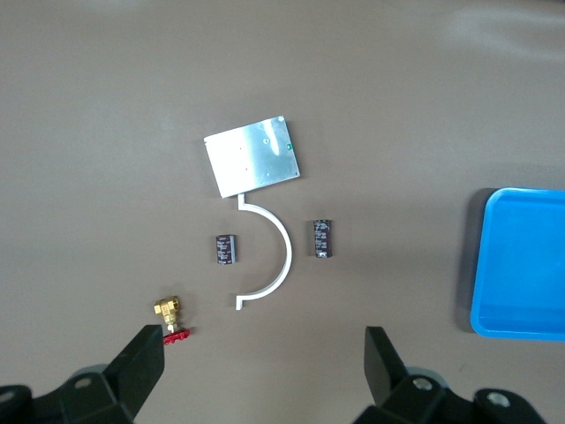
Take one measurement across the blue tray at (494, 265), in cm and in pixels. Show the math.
Real span ≈ 26.2 cm
Edge pixels: (517, 338), (523, 189)
Span in the image = √((523 − 517)² + (338 − 189)²) = 149 px
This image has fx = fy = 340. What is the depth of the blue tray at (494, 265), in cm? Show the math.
Distance from the camera = focal length × real span ÷ span in the image = 340 × 26.2 ÷ 149 = 59.8 cm
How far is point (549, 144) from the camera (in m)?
0.589
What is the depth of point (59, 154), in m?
0.567
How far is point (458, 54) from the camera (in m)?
0.567
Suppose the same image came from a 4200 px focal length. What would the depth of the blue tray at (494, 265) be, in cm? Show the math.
Distance from the camera = focal length × real span ÷ span in the image = 4200 × 26.2 ÷ 149 = 738.5 cm
